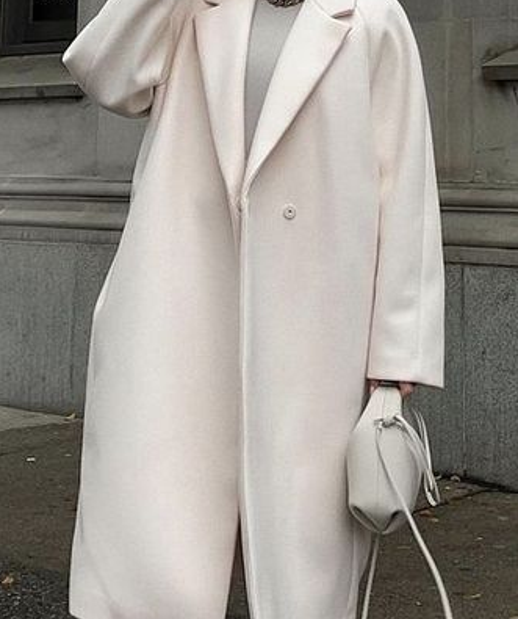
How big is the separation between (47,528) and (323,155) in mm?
2760

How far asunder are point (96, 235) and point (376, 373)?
445 cm

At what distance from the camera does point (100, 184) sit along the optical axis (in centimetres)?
667

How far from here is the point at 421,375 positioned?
2.36 m

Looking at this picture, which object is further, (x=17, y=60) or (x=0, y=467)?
(x=17, y=60)

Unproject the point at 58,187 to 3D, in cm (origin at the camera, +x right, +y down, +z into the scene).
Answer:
(-115, -70, 679)

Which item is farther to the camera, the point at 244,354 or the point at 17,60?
the point at 17,60

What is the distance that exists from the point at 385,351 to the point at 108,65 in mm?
827

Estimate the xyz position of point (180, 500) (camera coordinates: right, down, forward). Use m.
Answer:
(-0.15, 0.37, 2.35)

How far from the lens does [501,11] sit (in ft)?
17.7

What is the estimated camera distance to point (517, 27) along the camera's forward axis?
17.8ft

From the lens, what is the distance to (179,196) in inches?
95.2

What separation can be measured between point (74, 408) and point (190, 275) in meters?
4.47

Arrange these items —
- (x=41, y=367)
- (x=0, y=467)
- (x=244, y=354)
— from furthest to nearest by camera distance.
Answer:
1. (x=41, y=367)
2. (x=0, y=467)
3. (x=244, y=354)

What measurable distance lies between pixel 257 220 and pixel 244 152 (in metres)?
0.14

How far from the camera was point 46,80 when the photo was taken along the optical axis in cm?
696

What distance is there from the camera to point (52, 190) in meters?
6.81

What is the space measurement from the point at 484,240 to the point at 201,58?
3.07 meters

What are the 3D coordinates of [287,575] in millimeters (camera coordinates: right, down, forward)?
(53, 498, 2308)

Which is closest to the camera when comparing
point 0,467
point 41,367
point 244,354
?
point 244,354

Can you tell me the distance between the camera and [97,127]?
6731 millimetres

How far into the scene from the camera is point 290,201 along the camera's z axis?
7.70ft
